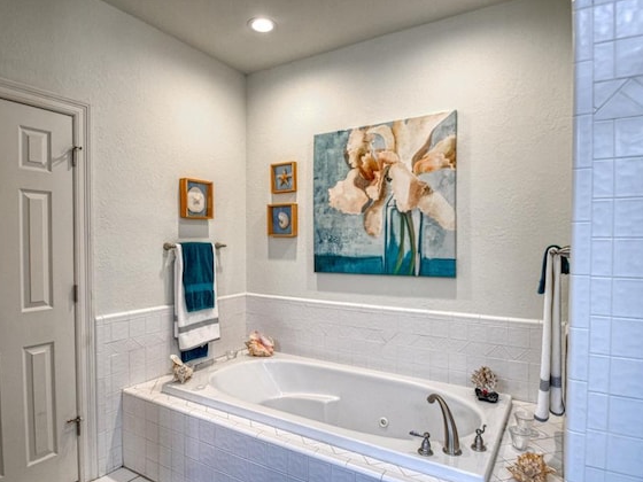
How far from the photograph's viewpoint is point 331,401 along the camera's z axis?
106 inches

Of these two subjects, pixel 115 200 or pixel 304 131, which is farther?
pixel 304 131

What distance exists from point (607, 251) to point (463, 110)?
4.89 feet

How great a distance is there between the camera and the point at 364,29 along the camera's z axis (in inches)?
102

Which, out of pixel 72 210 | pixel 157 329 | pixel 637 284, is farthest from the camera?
pixel 157 329

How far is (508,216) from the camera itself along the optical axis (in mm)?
2311

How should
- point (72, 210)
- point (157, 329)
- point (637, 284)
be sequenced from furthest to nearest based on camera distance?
point (157, 329) > point (72, 210) > point (637, 284)

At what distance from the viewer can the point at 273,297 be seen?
3131 millimetres

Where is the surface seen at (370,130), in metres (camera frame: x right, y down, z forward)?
(0.32, -0.74, 2.71)

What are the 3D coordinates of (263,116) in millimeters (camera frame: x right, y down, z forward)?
(-456, -978, 3185)

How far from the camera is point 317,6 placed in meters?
2.33

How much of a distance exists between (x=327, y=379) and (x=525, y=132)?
1943 mm

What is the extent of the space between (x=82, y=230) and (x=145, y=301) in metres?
0.58

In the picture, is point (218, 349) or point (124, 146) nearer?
point (124, 146)

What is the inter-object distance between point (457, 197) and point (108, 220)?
205cm

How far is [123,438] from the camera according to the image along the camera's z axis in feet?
7.76

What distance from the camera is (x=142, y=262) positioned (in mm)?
2500

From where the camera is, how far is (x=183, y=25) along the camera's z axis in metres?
2.53

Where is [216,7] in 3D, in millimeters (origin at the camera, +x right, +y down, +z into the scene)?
(-605, -1344, 2333)

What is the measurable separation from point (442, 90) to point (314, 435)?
207cm

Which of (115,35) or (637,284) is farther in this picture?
(115,35)

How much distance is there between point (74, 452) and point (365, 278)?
1.95 m

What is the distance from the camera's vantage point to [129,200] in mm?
2425
